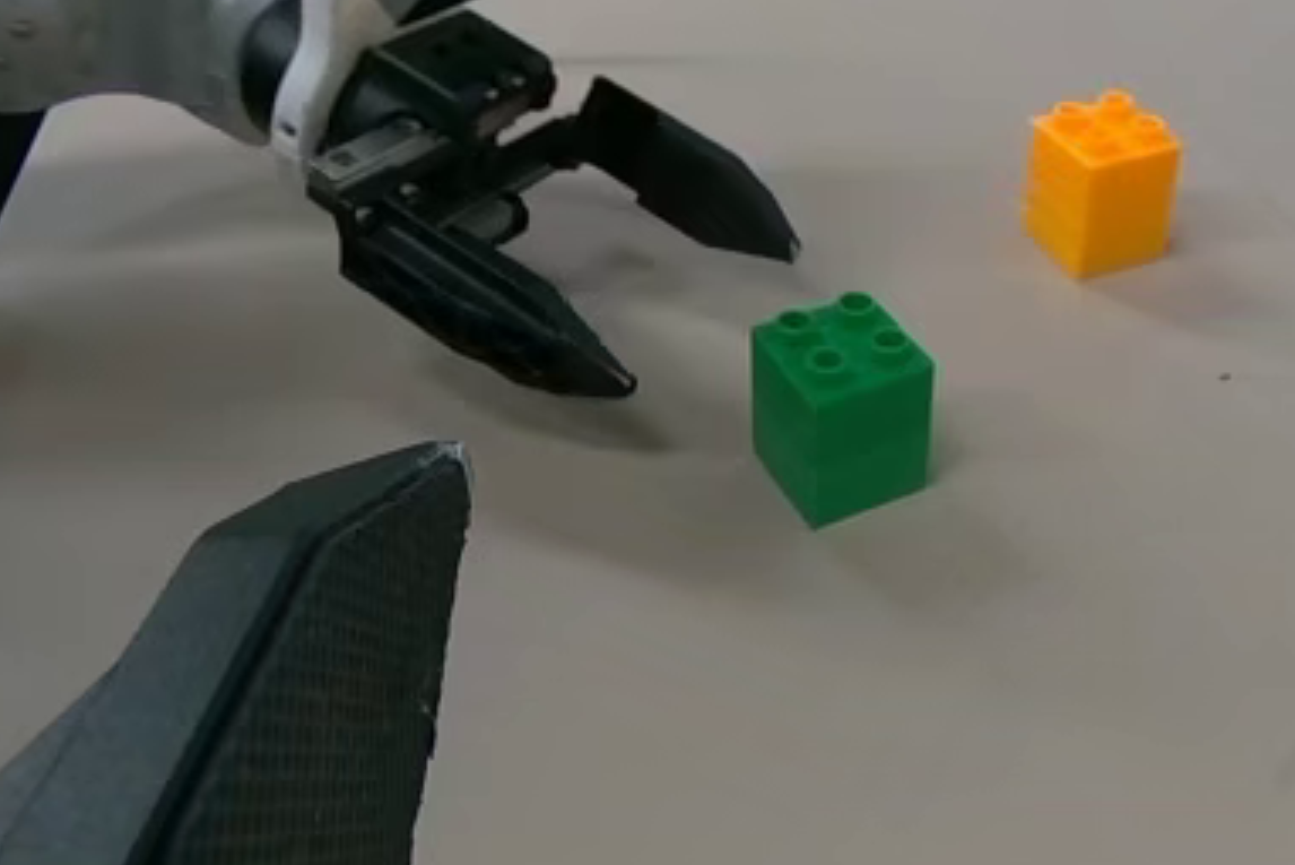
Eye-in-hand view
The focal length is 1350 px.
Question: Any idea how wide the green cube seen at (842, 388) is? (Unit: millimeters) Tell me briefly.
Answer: 41 mm wide.

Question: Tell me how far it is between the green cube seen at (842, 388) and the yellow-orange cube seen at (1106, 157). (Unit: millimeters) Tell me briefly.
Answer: Best guess: 125 mm.

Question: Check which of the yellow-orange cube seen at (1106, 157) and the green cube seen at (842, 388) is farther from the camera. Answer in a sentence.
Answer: The yellow-orange cube is farther.

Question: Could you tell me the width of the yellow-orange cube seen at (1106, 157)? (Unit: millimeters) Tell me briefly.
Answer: 41 mm, roughly.

